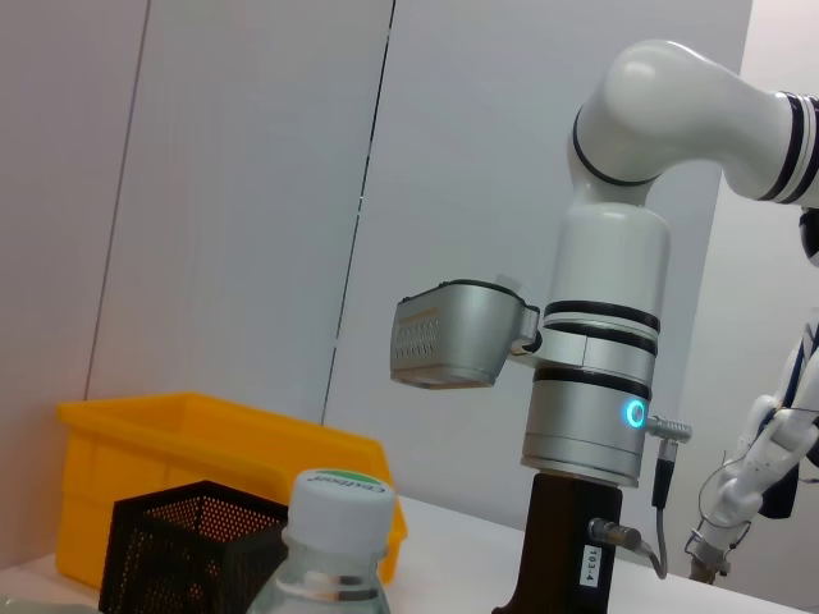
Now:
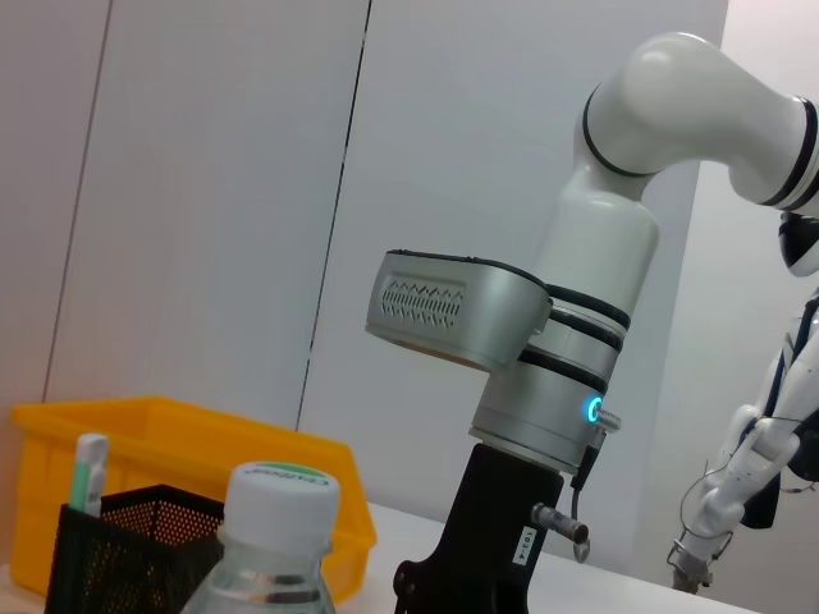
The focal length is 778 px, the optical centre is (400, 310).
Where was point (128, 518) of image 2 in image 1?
[175, 513]
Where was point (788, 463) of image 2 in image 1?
[807, 454]
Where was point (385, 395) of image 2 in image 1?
[410, 389]
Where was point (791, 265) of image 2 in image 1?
[811, 256]
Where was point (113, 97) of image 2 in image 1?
[149, 102]
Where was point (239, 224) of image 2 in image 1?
[268, 222]
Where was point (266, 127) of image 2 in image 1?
[294, 126]
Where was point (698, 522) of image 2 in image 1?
[716, 512]
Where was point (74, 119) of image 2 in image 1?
[113, 125]
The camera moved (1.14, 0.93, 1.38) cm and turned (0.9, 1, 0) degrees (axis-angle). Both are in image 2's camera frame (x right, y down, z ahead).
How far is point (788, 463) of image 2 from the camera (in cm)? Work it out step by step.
Match in image 1: (807, 454)
Lens distortion: small
Corrected for the turn = (807, 454) rotated by (-0.9, -1, 0) degrees = (791, 465)
Disparity in x = 791 − 788 = 3 px, too small to triangulate
Estimated depth ≈ 180.1 cm
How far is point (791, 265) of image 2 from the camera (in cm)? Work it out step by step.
Match in image 1: (811, 256)
Lens distortion: small
Corrected for the turn = (811, 256) rotated by (-0.9, -1, 0) degrees = (793, 269)
Disparity in y = 269 − 265 = 4 px, too small to triangulate
Estimated depth ≈ 194.6 cm
